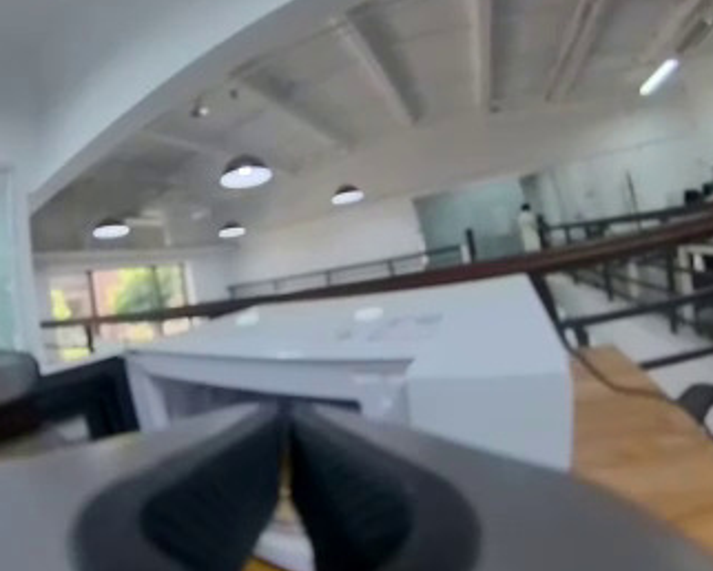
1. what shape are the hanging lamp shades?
Rounded domes
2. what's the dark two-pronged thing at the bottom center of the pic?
Those are the fingers of the gripper holding the camera.
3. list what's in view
A white microwave on a wooden surface, dark gripper fingers, railings, hanging lamps, windows, and a person in the background.
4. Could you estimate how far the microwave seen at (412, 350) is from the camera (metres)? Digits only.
0.21
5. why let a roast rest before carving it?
Resting lets the juices settle back into the meat so fewer run out when it's cut.
